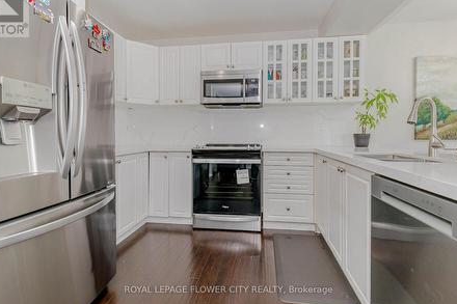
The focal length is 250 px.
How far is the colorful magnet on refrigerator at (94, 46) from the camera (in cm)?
149.3
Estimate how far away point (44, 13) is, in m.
1.151
